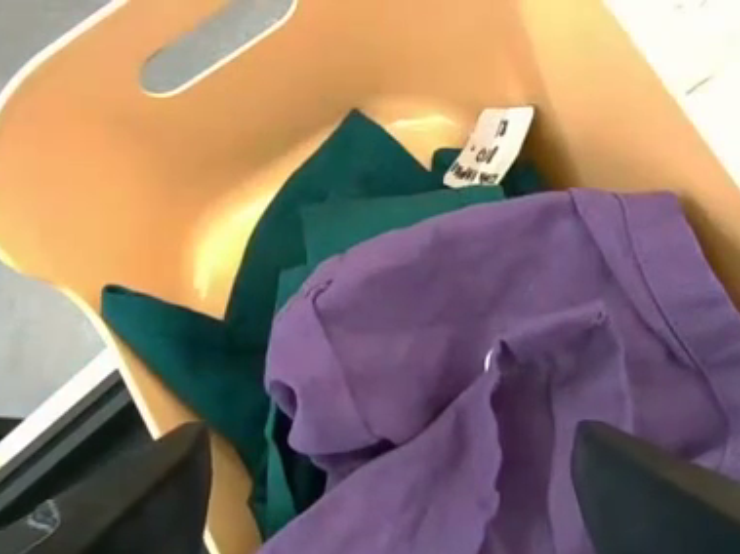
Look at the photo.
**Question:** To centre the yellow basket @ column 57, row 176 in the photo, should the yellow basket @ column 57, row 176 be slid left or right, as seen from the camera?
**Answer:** right

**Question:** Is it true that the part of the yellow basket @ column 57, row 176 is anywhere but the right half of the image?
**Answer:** yes

